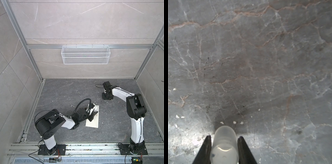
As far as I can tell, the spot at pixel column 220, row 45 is 9.1 cm from the camera.
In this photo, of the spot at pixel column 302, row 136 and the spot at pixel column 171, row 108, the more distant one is the spot at pixel column 302, row 136.
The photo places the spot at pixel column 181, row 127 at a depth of 9.1 cm.
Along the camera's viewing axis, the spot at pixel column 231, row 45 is 9.3 cm out.
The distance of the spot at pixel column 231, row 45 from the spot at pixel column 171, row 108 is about 8.5 cm.
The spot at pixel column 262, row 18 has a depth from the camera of 9.7 cm.
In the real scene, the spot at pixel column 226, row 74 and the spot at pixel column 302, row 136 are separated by 10.2 cm, point to point.
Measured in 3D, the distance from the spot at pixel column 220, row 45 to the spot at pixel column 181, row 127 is 8.9 cm.
